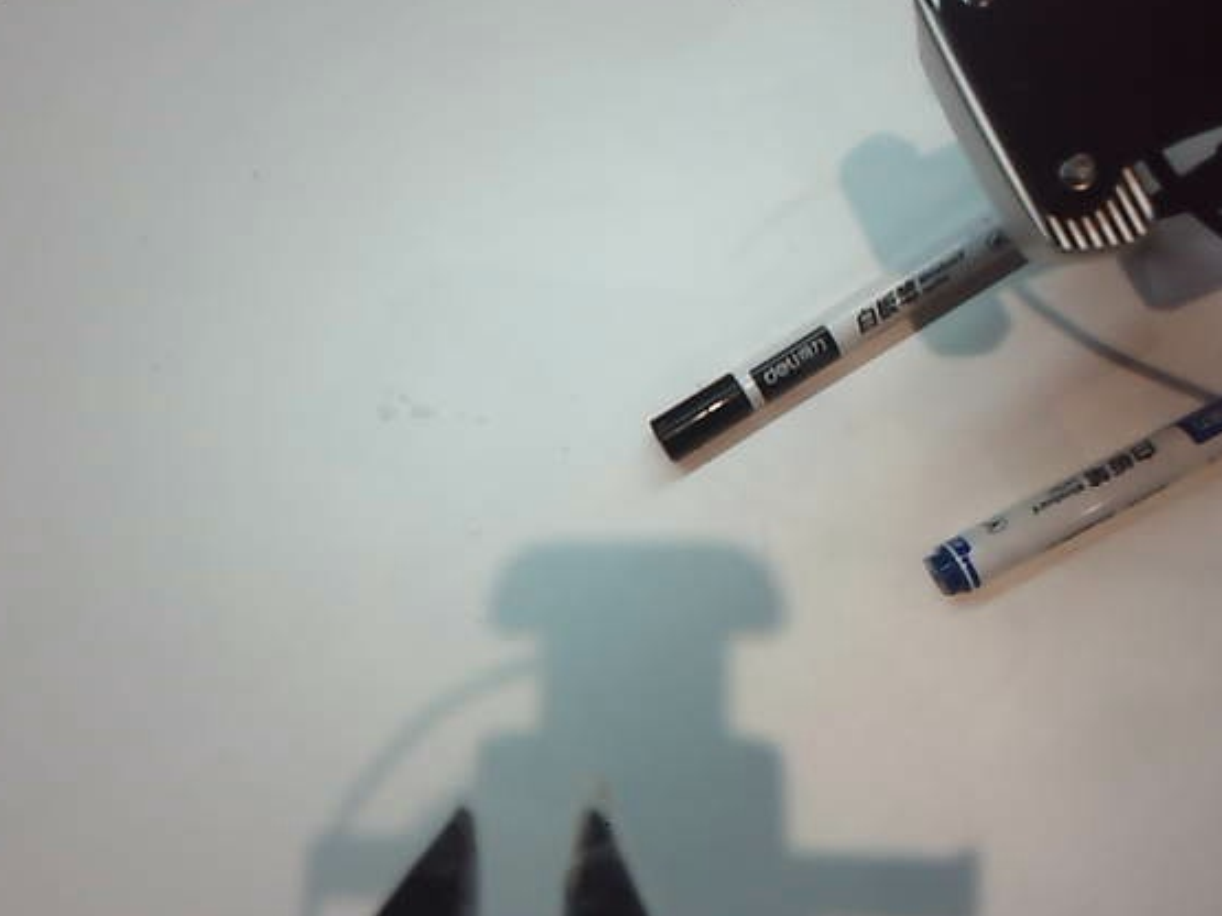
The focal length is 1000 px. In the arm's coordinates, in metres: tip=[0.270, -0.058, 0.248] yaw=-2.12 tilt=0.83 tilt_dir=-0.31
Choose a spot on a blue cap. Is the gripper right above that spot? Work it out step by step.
Blue cap: at (945, 569)
Spot straight below the gripper: (771, 784)
Error right in the picture ≈ 0.054 m
Error up in the picture ≈ 0.063 m
Picture right, in the arm's axes = (cos(yaw), sin(yaw)) = (cos(-2.12), sin(-2.12)) = (-0.522, -0.853)
Picture up, in the arm's axes = (-sin(yaw), cos(yaw)) = (0.853, -0.522)
Move = error right × picture right + error up × picture up = 0.054 × (-0.522, -0.853) + 0.063 × (0.853, -0.522) = (0.026, -0.079) m
Target = tip + move = (0.270, -0.058) + (0.026, -0.079) = (0.296, -0.137) m
Distance to move = √(0.026² + (-0.079)²) = 0.083 m
Lined up (within 0.02 m)? 0.083 ≥ 0.02, so no
